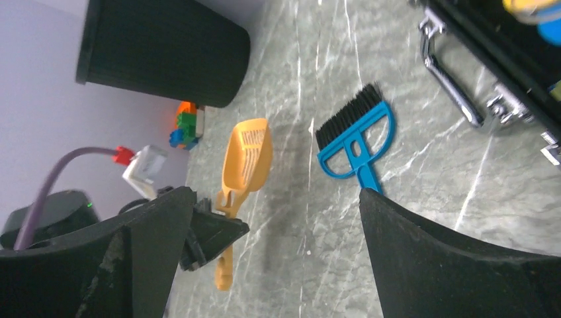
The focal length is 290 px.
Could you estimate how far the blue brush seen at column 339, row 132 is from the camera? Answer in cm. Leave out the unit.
34.0
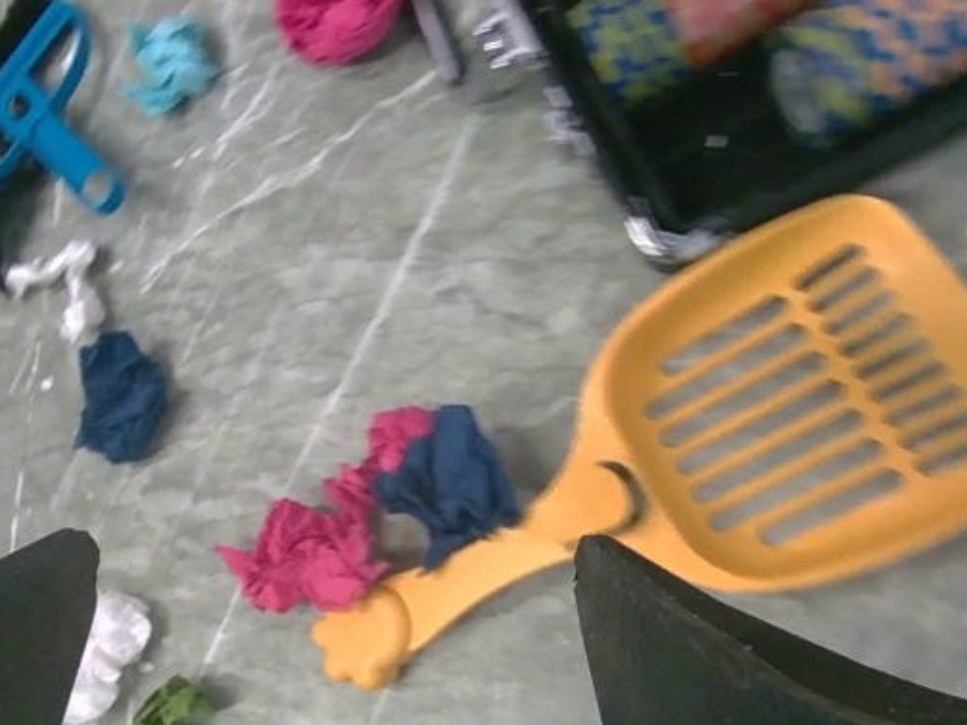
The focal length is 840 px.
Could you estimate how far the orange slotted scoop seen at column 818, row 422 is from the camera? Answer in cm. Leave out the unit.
27.0
